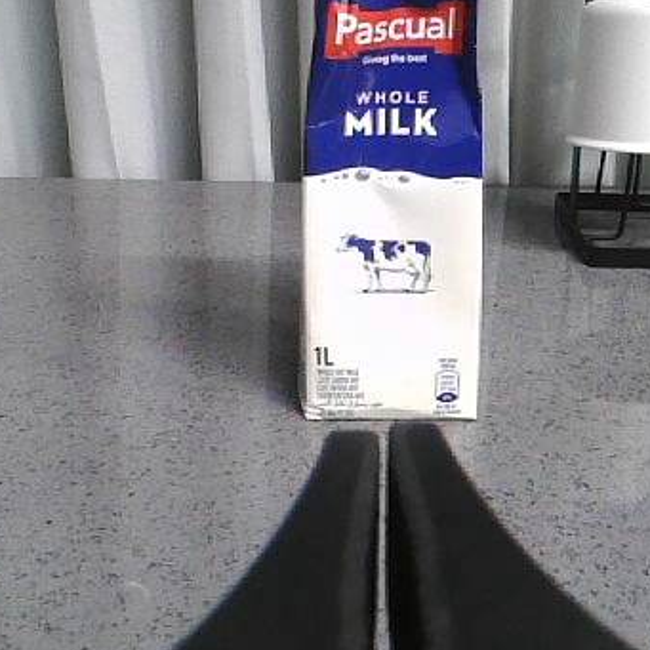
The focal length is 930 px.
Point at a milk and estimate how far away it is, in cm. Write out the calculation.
Location: (391, 185)
Edges: (304, 170), (481, 172)
Size in the image = √((481 − 304)² + (172 − 170)²) = 177 px
True size ≈ 7.0 cm
Depth = focal length × true size ÷ size in the image = 930 × 7.0 ÷ 177 = 36.8 cm
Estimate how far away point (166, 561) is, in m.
0.313
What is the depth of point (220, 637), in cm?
7.1
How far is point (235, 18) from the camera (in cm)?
73.5
